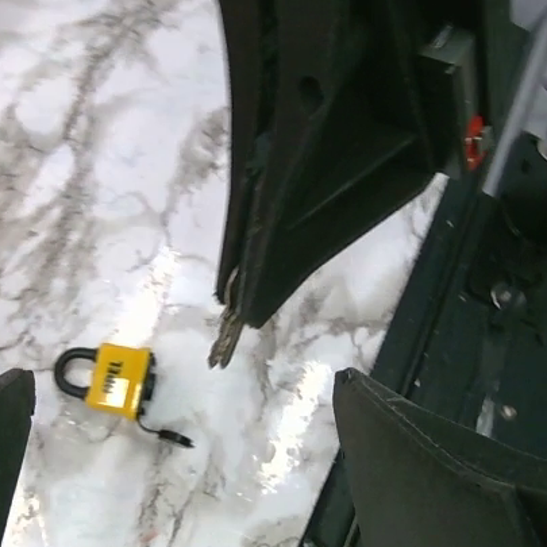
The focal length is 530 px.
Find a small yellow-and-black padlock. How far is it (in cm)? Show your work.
Location: (110, 381)
Edge pixels: (118, 415), (148, 348)
Apparent size = sqrt((148 - 118)**2 + (415 - 348)**2) = 73 px
Real size ~ 4.7 cm
Depth = focal length * real size / apparent size = 530 * 4.7 / 73 = 34.1 cm
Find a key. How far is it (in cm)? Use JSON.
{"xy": [226, 338], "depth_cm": 18.8}
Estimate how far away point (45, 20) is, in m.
0.468
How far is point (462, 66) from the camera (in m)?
0.134
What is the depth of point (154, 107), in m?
0.455
